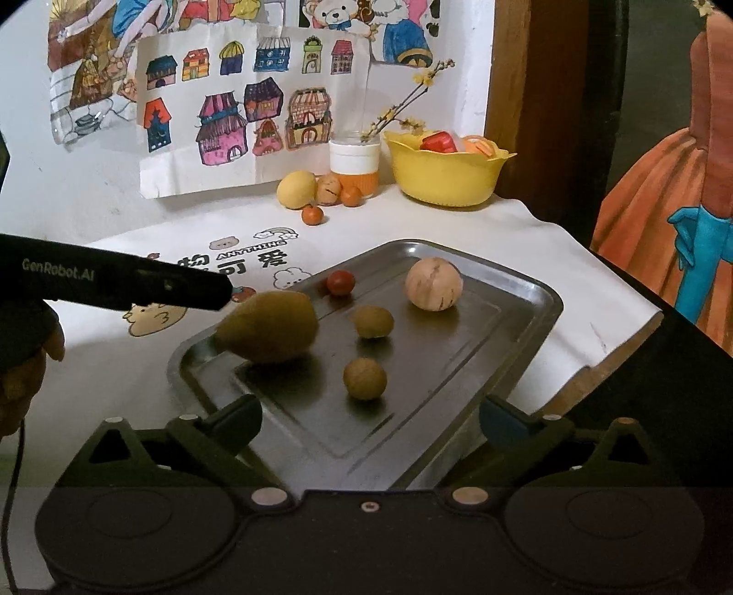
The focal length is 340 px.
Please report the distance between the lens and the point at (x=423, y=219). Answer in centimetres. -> 47.2 centimetres
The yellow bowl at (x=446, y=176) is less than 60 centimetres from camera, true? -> yep
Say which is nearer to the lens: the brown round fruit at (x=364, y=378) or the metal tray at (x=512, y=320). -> the brown round fruit
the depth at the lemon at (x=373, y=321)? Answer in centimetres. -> 24.9 centimetres
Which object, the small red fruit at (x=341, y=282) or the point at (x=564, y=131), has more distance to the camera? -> the point at (x=564, y=131)
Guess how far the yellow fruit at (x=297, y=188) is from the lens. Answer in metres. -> 0.460 metres
